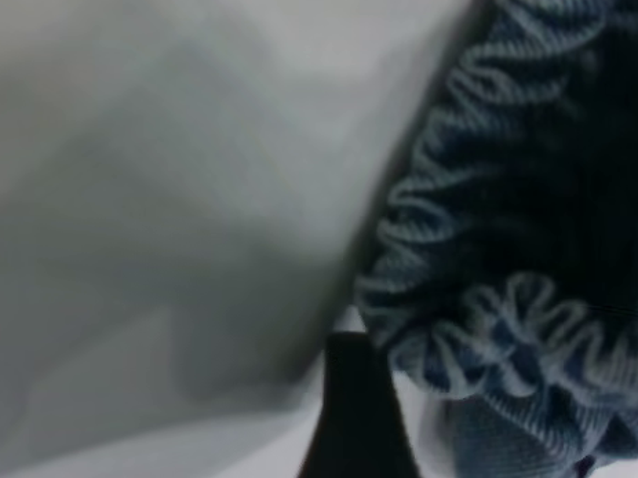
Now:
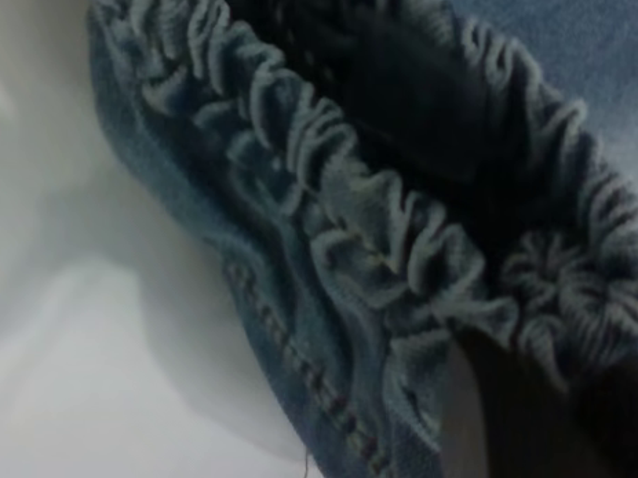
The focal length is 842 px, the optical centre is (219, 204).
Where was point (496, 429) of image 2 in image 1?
on the gripper
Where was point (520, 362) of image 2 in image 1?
on the gripper
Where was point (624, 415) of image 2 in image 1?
on the gripper
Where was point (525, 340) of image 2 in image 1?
on the gripper
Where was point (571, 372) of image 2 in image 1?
on the gripper
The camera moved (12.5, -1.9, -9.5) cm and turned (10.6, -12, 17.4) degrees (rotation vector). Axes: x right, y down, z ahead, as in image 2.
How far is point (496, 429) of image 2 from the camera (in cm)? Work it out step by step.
Same point in image 1: it moves with the camera, so can't triangulate
Depth ≈ 10.0 cm
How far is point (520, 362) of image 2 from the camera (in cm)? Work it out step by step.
Same point in image 1: it moves with the camera, so can't triangulate
Depth ≈ 11.5 cm
